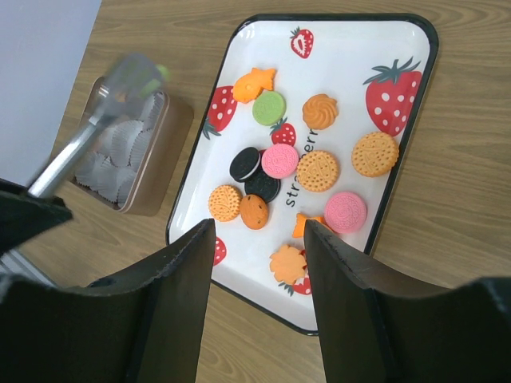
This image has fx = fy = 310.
With the gripper as reference, the tray at 352,44 sits to the right.
Ignoring sideways offset, the tray at 352,44 is ahead of the fingertips along the approach axis by 27.8 cm.
